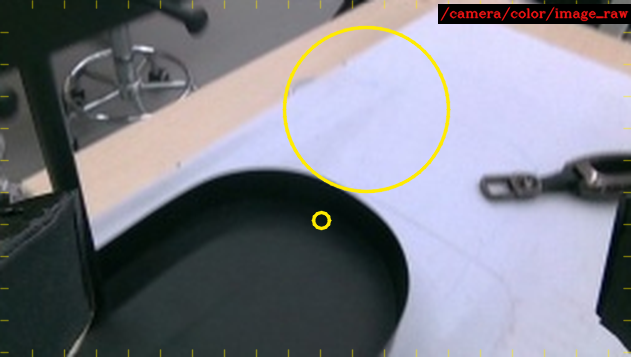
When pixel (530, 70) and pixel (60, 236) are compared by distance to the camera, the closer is pixel (60, 236).
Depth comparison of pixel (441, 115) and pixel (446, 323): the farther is pixel (441, 115).
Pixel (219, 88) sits 50 centimeters from the camera.
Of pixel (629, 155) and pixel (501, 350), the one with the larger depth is pixel (629, 155).
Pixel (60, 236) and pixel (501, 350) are 28 centimeters apart.
